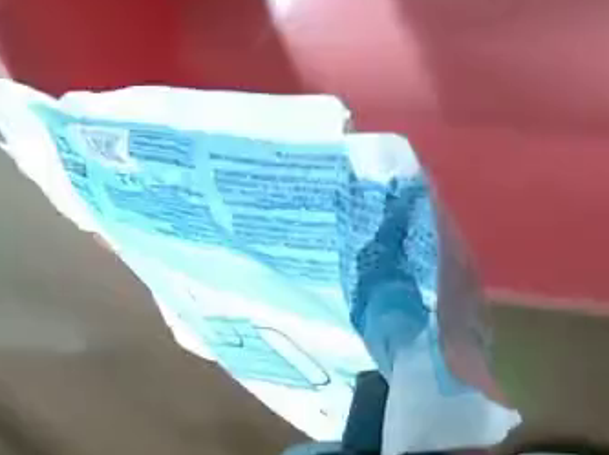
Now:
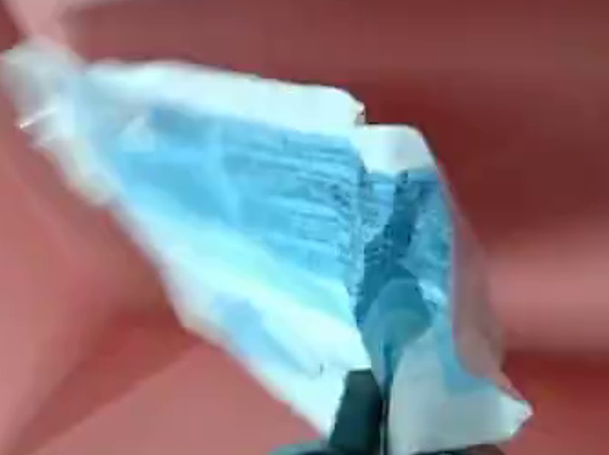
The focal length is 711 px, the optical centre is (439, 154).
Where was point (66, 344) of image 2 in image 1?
hidden
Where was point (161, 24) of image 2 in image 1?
out of view
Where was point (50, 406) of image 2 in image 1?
hidden
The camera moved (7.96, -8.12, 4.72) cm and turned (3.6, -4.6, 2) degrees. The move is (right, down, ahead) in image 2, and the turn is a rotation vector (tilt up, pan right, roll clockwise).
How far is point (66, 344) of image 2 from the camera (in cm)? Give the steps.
Same point in image 1: hidden, so can't triangulate
Estimated depth ≈ 34.2 cm
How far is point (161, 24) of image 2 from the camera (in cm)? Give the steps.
Same point in image 1: out of view, so can't triangulate
Estimated depth ≈ 23.2 cm
